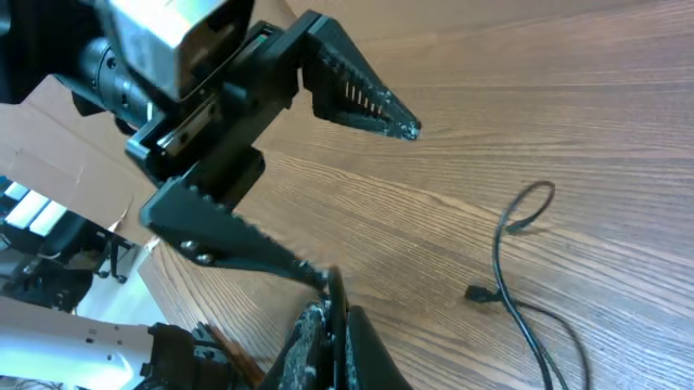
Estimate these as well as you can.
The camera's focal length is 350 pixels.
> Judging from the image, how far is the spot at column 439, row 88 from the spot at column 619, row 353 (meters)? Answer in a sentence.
The real-world distance between the spot at column 439, row 88 and the spot at column 619, row 353 is approximately 0.474 m.
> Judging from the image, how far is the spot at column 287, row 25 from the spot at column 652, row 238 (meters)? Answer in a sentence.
The real-world distance between the spot at column 287, row 25 and the spot at column 652, row 238 is approximately 0.988 m.
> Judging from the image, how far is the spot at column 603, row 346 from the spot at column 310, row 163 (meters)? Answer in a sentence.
The real-world distance between the spot at column 603, row 346 and the spot at column 310, row 163 is approximately 0.555 m.
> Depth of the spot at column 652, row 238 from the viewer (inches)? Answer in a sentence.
Seen from the camera, the spot at column 652, row 238 lies at a depth of 13.4 in.
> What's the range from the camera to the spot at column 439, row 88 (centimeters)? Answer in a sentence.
The spot at column 439, row 88 sits 63.8 cm from the camera.
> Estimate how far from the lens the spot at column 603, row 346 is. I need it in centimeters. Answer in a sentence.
The spot at column 603, row 346 appears at a camera distance of 31.7 cm.
